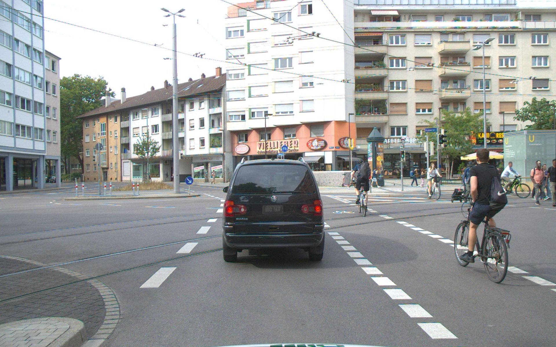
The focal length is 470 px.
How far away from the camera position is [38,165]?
2134 inches

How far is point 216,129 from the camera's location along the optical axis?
67.5m

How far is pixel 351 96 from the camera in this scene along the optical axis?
5757 cm

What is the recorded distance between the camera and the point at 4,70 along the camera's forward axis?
46.4m

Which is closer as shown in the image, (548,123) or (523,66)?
(548,123)

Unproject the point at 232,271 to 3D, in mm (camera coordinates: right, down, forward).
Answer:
(-759, 1483, 7171)

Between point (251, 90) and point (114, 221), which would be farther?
point (251, 90)

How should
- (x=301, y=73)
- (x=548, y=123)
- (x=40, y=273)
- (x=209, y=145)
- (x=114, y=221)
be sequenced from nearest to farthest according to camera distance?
(x=40, y=273) → (x=114, y=221) → (x=548, y=123) → (x=301, y=73) → (x=209, y=145)

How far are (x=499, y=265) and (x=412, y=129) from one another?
54423 millimetres

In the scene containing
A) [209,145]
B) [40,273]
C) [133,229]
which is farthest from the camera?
[209,145]

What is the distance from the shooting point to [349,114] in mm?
48874

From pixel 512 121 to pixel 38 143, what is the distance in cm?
5728

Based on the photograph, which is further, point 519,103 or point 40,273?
point 519,103

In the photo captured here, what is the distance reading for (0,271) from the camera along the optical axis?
7.61m

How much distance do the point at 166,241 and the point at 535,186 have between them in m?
16.1

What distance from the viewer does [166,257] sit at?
8.66 m

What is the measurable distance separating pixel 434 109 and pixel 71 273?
57.1 m

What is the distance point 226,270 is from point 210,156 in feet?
204

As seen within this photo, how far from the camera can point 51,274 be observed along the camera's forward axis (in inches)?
291

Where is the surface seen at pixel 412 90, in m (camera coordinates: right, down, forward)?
(16.37, -9.72, 59.06)

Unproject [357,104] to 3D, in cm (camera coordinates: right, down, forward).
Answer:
(971, -820, 6034)

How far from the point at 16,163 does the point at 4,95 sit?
10.7 meters

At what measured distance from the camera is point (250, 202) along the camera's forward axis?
23.7 ft
